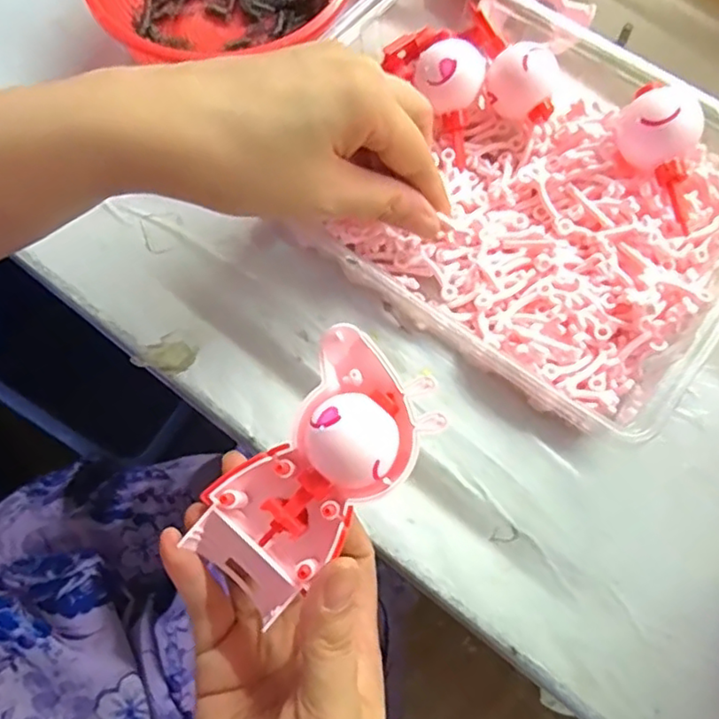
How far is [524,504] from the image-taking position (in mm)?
266

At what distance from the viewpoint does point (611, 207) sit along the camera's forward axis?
285mm

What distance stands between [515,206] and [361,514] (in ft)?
0.544

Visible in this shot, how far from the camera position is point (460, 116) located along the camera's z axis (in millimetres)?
314

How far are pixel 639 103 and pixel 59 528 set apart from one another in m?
0.464

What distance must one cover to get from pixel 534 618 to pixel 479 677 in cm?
74.2

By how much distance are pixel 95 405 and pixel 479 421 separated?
2.625 feet

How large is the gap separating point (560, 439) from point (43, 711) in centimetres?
29.5

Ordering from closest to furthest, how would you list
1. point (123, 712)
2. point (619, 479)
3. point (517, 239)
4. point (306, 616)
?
1. point (306, 616)
2. point (619, 479)
3. point (517, 239)
4. point (123, 712)

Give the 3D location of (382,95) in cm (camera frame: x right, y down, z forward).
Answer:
(0.9, -9.5, 22.8)

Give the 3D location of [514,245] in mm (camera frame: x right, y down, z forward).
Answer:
(75, -55, 300)

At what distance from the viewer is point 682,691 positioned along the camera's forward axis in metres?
0.238

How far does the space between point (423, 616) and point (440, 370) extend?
2.361ft

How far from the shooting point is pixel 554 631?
0.810 feet

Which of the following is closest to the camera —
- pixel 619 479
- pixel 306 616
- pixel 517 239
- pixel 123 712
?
pixel 306 616

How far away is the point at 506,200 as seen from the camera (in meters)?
0.307

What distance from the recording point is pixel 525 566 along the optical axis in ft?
0.840

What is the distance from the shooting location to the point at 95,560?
42.3cm

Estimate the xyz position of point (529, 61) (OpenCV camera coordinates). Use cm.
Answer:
(8.1, -14.1, 29.8)

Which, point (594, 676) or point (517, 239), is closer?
point (594, 676)

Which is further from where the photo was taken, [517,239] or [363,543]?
[517,239]

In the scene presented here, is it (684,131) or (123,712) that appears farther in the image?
(123,712)

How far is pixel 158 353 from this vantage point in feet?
0.945
